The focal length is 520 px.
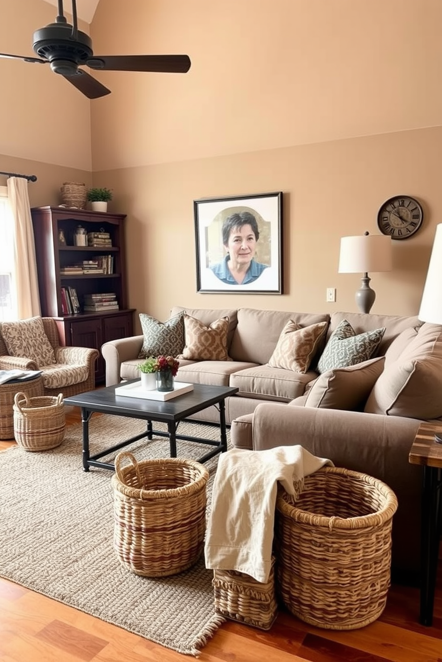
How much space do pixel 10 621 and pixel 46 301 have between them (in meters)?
3.64

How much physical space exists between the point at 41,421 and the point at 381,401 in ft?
7.99

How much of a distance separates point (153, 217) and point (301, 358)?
8.66ft

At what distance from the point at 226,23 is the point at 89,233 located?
2473mm

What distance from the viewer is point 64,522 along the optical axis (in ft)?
8.91

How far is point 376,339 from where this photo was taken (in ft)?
11.6

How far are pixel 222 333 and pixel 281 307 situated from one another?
2.49 feet

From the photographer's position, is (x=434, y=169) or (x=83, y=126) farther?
(x=83, y=126)

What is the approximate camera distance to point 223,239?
5223 mm

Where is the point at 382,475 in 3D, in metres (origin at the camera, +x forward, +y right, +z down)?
(2.12, 0.65, 0.59)

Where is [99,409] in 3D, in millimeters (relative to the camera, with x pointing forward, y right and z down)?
(3182, -742, 478)

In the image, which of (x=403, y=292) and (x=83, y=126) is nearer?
(x=403, y=292)

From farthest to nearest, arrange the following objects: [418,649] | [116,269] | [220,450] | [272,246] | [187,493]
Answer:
[116,269], [272,246], [220,450], [187,493], [418,649]

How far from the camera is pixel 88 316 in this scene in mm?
5289

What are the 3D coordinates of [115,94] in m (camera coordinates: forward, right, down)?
(5.67, -1.15, -2.58)

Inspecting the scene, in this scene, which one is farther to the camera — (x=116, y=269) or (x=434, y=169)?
(x=116, y=269)

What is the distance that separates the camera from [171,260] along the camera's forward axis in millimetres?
5625

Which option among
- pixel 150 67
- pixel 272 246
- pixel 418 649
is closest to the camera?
pixel 418 649

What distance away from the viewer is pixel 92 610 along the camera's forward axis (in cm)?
204

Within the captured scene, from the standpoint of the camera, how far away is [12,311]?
201 inches

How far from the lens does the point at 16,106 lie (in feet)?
16.5

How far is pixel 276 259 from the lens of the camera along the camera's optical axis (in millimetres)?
4969

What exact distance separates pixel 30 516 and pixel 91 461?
2.03 feet
